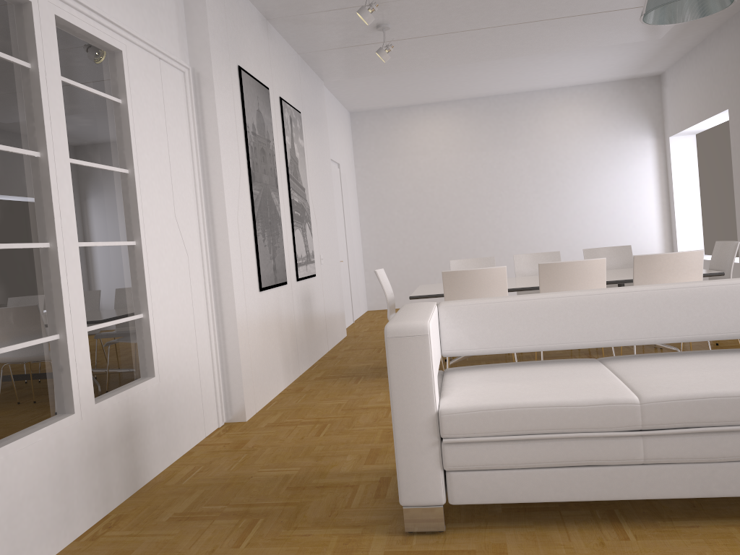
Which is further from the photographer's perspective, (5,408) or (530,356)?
(530,356)

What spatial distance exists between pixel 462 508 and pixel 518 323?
88cm

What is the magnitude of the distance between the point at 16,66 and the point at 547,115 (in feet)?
30.7

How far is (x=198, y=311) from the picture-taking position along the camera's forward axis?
169 inches

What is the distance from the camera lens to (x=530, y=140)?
10.8 m

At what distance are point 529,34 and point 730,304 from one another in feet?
16.3

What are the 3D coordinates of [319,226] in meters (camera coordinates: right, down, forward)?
(-0.58, -0.43, 7.36)

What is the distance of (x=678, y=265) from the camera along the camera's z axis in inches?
178

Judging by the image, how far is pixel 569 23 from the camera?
6.82m

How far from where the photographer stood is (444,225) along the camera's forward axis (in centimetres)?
1111

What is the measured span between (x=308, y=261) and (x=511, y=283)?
2.17 meters

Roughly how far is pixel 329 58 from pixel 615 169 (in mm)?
5687

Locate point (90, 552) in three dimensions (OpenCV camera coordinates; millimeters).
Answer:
(-1163, 1201, 2668)

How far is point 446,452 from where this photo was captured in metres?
2.50

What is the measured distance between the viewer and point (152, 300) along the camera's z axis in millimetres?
3671

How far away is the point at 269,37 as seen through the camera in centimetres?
598

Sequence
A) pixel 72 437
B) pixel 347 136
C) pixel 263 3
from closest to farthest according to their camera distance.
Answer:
pixel 72 437, pixel 263 3, pixel 347 136

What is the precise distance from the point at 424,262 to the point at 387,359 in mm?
8710

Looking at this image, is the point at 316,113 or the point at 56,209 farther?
the point at 316,113

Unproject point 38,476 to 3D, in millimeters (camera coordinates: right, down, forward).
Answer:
(-1351, 866, 2612)

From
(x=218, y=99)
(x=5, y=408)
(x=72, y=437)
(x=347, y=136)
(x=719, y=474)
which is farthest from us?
(x=347, y=136)

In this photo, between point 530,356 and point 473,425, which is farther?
point 530,356

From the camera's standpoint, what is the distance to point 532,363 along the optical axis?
3113 mm
